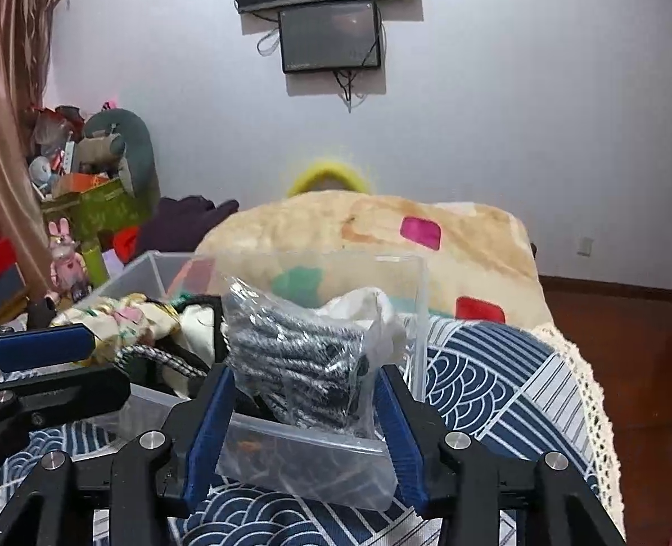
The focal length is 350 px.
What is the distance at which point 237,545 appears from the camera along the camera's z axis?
5.32 inches

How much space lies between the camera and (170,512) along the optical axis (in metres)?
0.056

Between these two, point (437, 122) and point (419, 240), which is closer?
point (419, 240)

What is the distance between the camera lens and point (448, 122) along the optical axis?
128.3cm

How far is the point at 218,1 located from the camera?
1.142 m

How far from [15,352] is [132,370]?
0.080m

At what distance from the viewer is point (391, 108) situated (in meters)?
1.303

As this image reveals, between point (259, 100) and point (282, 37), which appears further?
point (259, 100)

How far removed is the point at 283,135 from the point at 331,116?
0.748 ft

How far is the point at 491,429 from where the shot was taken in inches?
6.82

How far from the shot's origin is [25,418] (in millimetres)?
68

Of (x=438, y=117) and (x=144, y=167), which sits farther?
(x=144, y=167)

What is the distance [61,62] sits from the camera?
1.306m

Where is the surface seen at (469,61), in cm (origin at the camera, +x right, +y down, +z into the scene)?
(55.3, -84.8, 113.7)

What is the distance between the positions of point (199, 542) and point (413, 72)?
1487 millimetres

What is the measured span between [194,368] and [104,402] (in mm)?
90

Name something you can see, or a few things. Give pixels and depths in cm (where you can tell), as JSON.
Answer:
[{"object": "beige blanket", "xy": [368, 231], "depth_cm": 67.9}, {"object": "clear plastic box", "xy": [312, 451]}]

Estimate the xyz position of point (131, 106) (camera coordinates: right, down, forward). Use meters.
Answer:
(-1.035, -0.891, 1.435)
